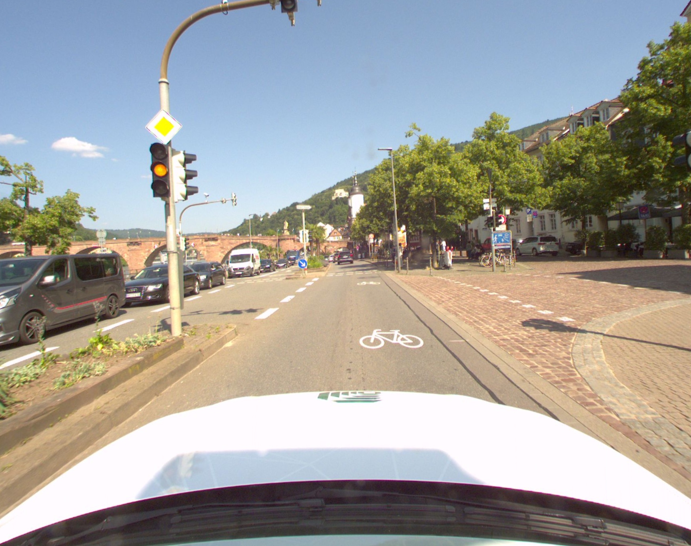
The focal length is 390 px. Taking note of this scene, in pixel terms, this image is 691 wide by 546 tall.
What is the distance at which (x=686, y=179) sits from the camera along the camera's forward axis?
18.1m

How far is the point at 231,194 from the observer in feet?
86.2

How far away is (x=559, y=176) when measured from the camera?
1160 inches

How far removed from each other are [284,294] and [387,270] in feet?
41.1

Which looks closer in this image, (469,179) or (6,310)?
(6,310)

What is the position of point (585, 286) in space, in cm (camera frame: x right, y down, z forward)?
(716, 36, 1163)

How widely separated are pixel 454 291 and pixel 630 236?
18205 millimetres

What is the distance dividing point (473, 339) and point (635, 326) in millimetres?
2853

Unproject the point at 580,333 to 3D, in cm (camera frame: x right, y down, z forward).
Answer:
(374, 93, 626)

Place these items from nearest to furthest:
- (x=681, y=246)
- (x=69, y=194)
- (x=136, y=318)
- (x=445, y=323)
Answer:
(x=445, y=323), (x=136, y=318), (x=69, y=194), (x=681, y=246)

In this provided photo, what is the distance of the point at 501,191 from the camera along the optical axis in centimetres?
2356

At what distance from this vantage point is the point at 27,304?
8223 mm

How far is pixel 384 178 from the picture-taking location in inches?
1123

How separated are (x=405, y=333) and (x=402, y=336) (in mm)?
182

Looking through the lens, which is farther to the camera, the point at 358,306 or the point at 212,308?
the point at 212,308

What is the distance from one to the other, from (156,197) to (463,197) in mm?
18365

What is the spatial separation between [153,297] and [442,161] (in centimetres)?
1773

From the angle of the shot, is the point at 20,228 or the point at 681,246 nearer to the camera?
the point at 20,228

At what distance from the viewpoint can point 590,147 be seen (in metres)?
26.7

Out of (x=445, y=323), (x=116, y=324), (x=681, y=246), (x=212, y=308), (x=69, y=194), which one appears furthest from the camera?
(x=681, y=246)

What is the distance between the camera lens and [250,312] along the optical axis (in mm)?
10307

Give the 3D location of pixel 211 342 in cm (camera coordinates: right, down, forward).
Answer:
(-204, 102, 597)

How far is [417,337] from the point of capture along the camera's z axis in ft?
21.2
